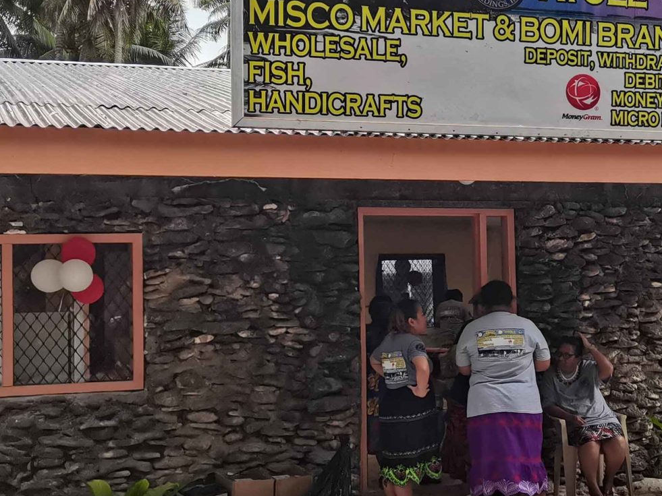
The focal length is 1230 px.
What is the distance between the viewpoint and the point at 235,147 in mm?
6605

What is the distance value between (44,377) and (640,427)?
156 inches

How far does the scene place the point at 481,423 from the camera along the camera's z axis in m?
6.94

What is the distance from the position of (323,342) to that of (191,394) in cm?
87

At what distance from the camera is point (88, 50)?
3355cm

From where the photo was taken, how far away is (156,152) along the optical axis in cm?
652

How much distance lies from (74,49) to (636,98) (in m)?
28.7

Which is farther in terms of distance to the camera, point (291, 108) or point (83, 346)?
point (83, 346)

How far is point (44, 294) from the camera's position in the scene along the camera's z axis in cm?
777

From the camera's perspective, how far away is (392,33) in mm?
6587

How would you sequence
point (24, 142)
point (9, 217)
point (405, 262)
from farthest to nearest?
point (405, 262)
point (9, 217)
point (24, 142)

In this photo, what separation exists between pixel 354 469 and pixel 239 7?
3191 mm

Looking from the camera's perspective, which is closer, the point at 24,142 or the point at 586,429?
the point at 24,142

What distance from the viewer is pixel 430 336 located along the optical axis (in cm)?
934

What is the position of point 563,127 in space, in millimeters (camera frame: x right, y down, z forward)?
(1304, -680, 6840)

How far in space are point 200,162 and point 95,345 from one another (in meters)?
1.78

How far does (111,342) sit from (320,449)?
56.7 inches

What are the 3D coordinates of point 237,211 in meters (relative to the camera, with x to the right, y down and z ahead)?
(-0.56, -0.22, 7.80)

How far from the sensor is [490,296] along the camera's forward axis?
7003 millimetres

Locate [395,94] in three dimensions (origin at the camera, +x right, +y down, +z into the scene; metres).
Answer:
(0.35, -0.82, 6.60)

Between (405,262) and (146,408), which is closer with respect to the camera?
(146,408)

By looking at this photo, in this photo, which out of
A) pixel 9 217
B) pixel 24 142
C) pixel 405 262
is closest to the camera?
pixel 24 142

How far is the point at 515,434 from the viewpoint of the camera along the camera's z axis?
22.6 feet
